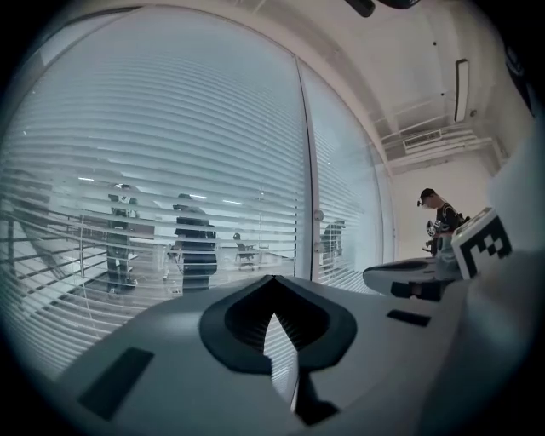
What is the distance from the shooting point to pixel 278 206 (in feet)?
1.064

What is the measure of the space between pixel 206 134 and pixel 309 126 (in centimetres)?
39.5

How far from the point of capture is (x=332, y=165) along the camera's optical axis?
50.0 cm

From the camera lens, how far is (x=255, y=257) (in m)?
0.273

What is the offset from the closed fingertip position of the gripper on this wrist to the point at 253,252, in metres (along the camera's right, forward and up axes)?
(-0.052, 0.162, -0.026)

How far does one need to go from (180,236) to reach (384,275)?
30.1cm

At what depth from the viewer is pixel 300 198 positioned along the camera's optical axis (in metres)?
0.368

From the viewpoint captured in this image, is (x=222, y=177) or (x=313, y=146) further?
(x=313, y=146)

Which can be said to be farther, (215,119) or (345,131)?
(345,131)

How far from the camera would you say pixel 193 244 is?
20.4 centimetres

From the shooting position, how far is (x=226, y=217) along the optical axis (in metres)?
0.247

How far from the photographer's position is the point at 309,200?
15.21 inches

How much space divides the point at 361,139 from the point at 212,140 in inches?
47.55

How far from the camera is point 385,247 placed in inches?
38.12

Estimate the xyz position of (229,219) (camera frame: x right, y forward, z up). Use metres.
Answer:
(-0.088, 0.250, -0.007)

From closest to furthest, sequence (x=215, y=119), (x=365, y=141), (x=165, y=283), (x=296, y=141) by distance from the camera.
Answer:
(x=165, y=283) → (x=215, y=119) → (x=296, y=141) → (x=365, y=141)

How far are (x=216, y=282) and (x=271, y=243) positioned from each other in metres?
0.144

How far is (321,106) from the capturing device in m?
0.546

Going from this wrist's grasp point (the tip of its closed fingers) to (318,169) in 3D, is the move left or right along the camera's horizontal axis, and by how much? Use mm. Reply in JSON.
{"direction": "right", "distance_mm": 156}

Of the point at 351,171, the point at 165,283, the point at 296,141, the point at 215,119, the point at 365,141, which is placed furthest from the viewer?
the point at 365,141

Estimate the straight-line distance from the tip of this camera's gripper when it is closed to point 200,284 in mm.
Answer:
182

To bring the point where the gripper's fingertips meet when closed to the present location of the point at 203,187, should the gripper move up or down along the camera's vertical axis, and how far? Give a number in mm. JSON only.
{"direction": "up", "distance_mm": 107}

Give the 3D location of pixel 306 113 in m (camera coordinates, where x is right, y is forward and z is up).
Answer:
(0.134, 0.438, 0.421)

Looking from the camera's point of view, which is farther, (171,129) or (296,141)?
(296,141)

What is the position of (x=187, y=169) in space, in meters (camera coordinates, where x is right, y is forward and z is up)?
(-0.158, 0.204, 0.087)

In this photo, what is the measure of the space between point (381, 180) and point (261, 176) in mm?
1420

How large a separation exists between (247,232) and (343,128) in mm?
881
